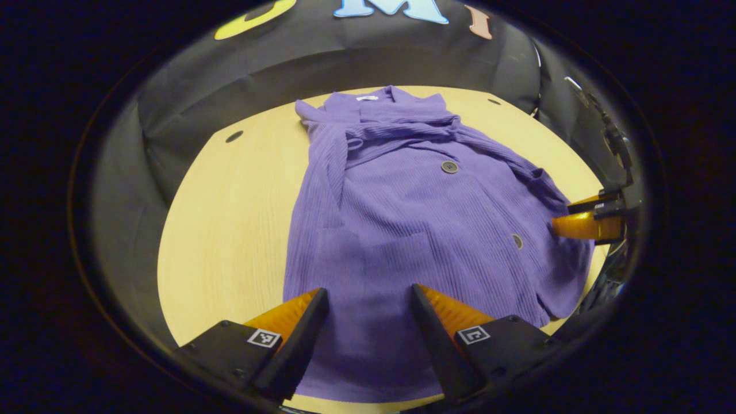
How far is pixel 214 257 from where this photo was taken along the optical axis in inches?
6.68

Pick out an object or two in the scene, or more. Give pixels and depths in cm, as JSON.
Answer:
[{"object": "purple ribbed buttoned garment", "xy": [414, 213], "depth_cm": 18.3}, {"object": "wooden table", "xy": [229, 207], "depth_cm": 21.8}]

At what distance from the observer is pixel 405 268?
0.498ft

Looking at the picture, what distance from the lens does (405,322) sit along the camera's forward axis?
0.12m

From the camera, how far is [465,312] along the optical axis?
0.09 m

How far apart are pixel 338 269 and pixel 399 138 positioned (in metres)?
0.21

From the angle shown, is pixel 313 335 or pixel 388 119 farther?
pixel 388 119

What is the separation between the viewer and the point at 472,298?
12.4 centimetres

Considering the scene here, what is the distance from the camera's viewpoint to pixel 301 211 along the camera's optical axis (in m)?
0.17

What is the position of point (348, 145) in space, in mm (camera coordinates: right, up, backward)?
(-26, 99, -228)

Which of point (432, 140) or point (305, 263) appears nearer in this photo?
point (305, 263)

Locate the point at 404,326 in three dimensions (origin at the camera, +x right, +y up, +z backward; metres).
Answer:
(0.029, -0.103, -0.118)

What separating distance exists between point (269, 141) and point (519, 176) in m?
0.47

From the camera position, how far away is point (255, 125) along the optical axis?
40.8 centimetres

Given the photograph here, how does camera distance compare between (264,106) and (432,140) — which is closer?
(432,140)

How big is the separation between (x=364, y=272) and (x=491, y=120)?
1.654 ft

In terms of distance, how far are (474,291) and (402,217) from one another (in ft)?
0.35

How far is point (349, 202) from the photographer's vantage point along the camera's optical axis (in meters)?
0.20
